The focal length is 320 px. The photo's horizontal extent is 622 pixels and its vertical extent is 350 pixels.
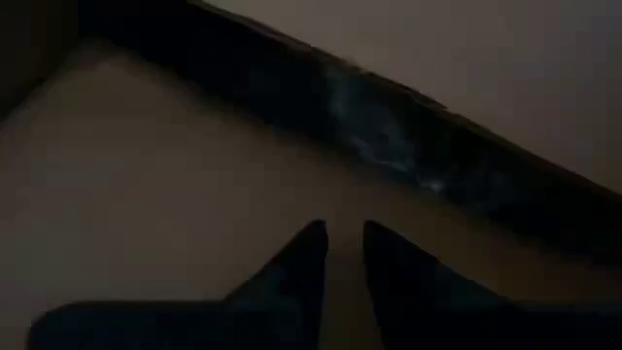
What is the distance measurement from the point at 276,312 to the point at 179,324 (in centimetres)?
1.1

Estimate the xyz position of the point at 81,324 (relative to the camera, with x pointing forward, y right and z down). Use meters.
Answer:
(0.035, -0.026, 0.017)

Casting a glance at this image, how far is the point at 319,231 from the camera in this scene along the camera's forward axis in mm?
90

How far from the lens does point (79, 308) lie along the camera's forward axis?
0.04 meters

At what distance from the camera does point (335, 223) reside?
0.351ft

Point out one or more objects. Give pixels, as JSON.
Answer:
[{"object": "faint crinkly sheen", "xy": [374, 127]}]

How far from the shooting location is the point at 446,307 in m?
0.05

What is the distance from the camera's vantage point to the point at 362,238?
106 millimetres

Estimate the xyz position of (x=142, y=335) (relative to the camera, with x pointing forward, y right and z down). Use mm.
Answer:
(35, -19, 18)

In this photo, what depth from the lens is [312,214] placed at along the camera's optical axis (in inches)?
4.19

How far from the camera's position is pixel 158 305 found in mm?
34

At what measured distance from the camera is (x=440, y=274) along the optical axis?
6.5 cm
